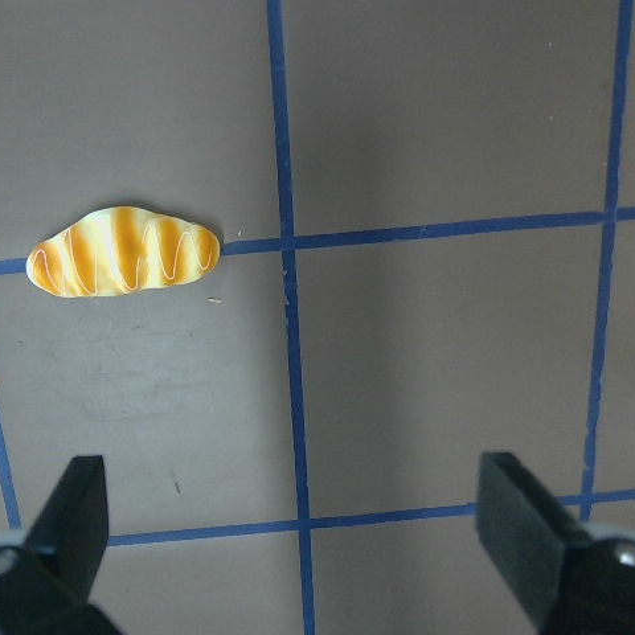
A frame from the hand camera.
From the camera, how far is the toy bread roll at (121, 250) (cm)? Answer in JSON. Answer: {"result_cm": 42.3}
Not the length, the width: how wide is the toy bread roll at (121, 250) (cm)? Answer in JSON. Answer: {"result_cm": 5.8}
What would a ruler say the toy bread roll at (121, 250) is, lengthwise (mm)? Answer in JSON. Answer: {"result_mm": 133}
